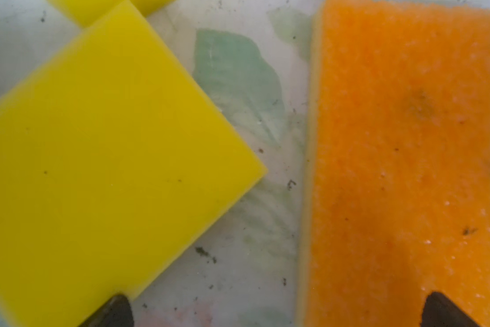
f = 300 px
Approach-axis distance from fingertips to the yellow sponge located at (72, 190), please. 1.6 cm
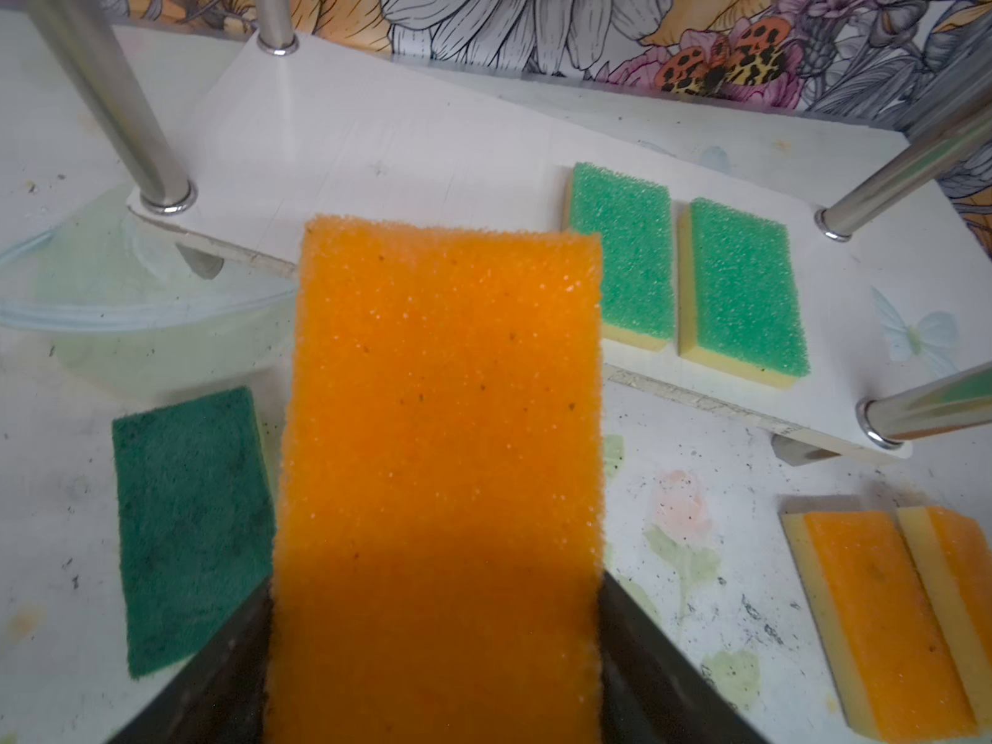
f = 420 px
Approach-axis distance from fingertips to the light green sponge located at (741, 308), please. 17.9 cm
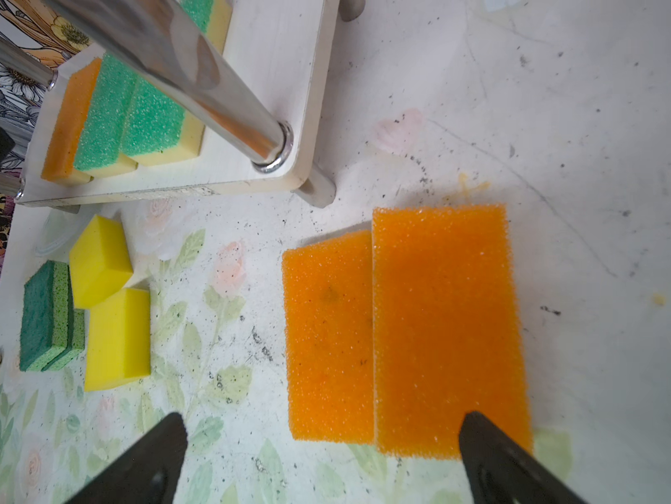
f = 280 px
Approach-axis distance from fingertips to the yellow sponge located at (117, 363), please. 14.6 cm
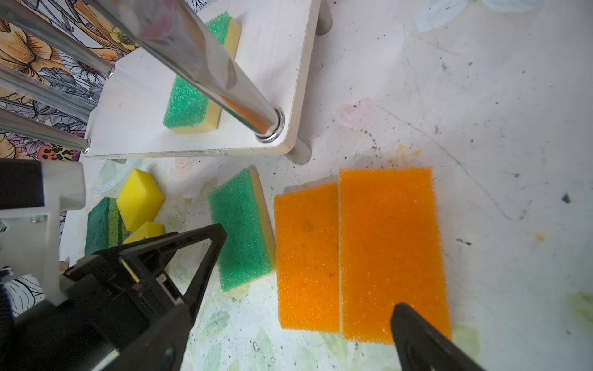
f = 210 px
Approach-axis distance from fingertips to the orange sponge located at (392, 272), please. 4.4 cm
